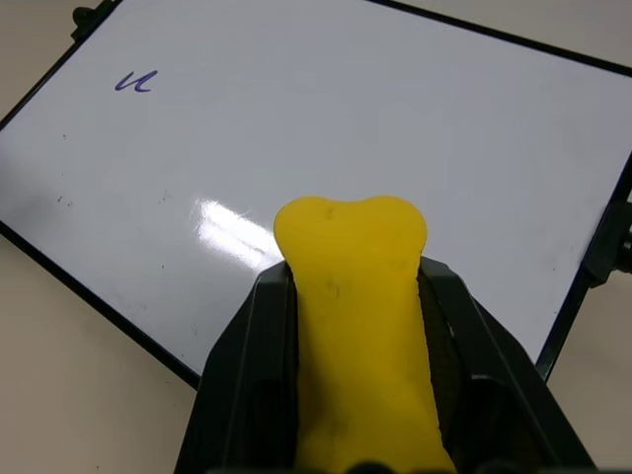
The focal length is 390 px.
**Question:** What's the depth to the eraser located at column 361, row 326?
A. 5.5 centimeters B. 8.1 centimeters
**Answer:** B

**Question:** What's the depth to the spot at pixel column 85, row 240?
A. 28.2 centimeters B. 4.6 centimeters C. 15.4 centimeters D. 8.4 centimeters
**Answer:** C

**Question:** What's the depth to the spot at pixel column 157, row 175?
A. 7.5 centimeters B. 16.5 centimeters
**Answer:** B

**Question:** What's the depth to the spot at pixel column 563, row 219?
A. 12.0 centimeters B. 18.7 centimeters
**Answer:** A

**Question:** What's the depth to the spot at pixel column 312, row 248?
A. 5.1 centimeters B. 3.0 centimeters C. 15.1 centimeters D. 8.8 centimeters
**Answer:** D

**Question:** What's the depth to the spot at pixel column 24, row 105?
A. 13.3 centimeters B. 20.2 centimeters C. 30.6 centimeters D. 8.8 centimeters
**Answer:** B

